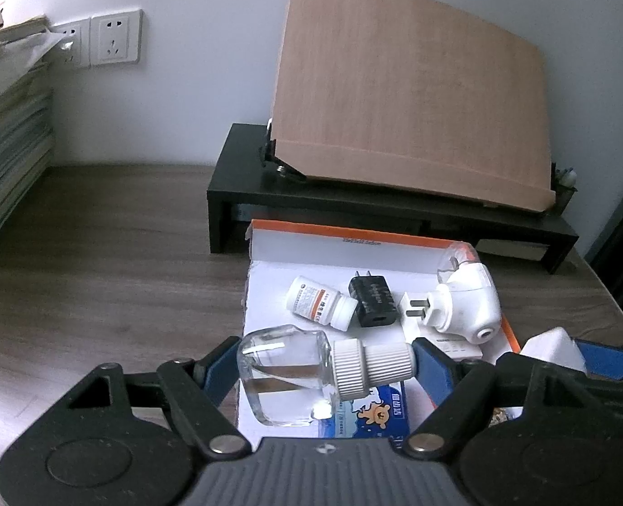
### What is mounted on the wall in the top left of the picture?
White power sockets

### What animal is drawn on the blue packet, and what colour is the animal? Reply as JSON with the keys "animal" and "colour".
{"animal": "bear", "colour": "brown"}

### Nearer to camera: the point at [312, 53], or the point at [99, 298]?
point at [99, 298]

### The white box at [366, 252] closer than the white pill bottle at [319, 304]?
nope

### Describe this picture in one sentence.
A black gripper holds a clear container with a ribbed white top above a shallow white box of small items, with a wooden board on a low black stand behind it.

